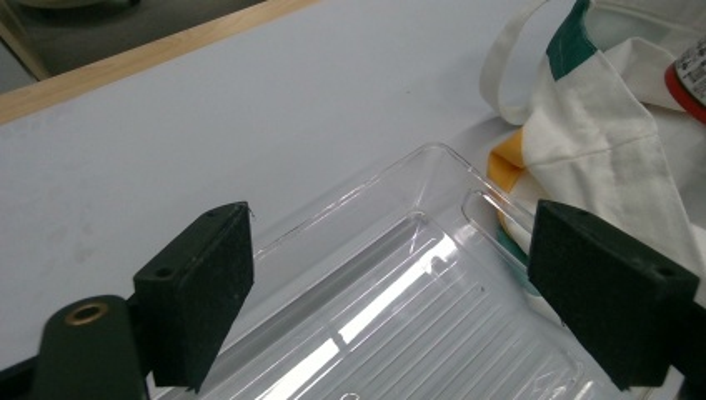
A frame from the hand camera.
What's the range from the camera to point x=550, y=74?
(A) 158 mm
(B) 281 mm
B
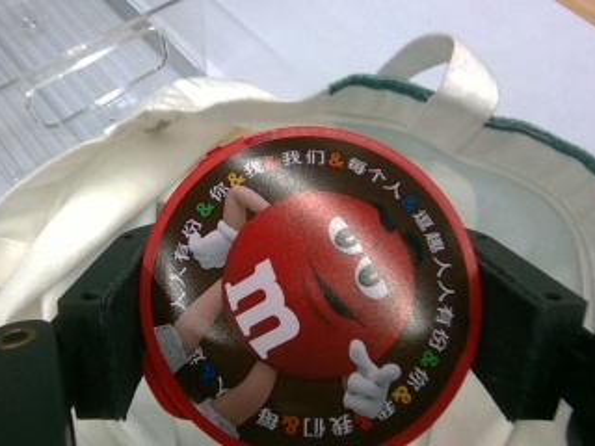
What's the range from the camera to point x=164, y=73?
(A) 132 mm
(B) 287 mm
B
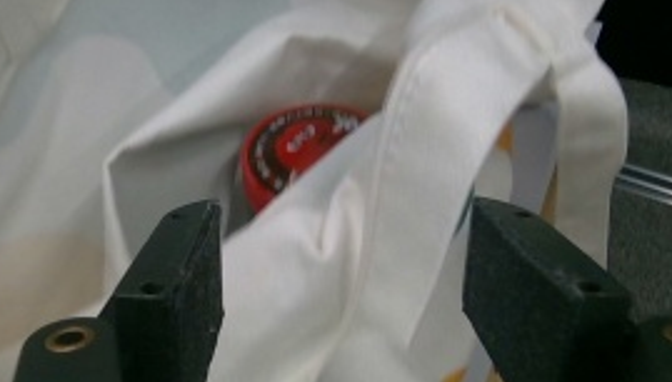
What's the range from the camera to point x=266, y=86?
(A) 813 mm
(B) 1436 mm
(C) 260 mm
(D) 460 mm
C
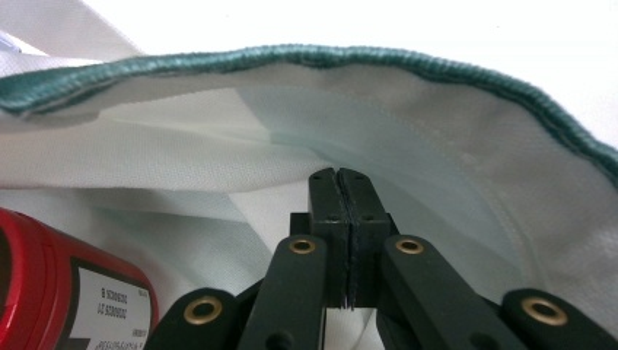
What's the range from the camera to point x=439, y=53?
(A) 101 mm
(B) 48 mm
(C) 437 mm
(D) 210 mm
D
